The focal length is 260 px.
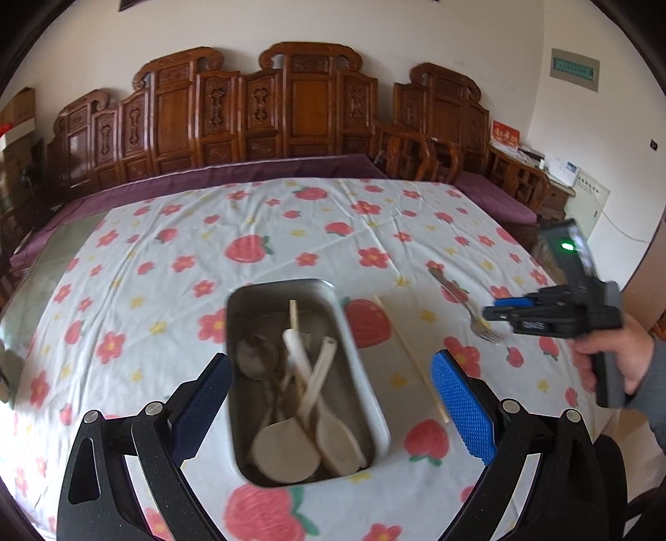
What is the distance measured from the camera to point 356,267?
15.62 inches

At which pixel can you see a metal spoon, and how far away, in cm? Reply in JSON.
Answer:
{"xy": [257, 353], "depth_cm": 26.2}

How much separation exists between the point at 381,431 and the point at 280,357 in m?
0.139

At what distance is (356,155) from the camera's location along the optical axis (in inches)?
47.09

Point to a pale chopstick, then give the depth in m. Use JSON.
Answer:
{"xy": [293, 316], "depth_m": 0.274}

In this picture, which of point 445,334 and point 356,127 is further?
point 356,127

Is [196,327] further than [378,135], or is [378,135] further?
[378,135]

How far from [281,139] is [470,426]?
4.300 feet

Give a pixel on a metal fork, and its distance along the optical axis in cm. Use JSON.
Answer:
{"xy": [458, 299], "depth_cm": 36.2}

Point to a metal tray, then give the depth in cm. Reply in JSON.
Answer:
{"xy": [368, 387], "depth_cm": 20.0}

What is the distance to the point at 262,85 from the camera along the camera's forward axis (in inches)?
36.77

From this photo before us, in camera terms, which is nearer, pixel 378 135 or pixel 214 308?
pixel 214 308

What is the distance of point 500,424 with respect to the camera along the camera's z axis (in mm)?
61

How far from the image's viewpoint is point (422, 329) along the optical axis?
1.042ft

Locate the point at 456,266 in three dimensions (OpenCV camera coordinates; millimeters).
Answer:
(224, -31, 425)

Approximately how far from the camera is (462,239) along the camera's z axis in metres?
0.496

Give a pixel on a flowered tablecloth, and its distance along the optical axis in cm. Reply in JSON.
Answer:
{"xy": [291, 233], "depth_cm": 45.4}

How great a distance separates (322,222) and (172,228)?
316 mm

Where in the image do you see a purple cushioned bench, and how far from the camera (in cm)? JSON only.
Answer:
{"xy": [495, 195], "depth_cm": 102.4}

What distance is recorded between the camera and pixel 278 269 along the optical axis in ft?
1.244

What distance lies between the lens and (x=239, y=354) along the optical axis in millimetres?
254

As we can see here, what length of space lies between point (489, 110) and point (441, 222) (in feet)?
4.694

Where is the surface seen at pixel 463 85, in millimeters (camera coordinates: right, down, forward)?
(792, -1198, 1047)
